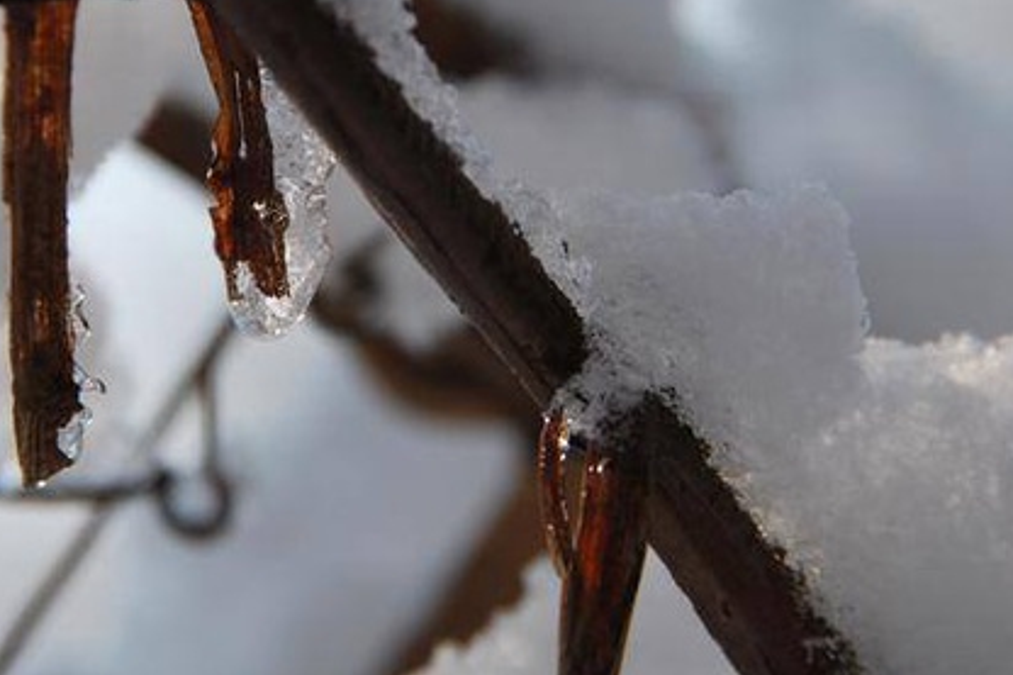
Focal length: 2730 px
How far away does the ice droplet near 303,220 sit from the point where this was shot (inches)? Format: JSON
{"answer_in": 9.2}

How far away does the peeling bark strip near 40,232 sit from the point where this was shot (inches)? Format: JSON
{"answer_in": 8.0}

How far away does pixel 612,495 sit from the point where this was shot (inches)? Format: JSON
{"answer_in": 8.0}

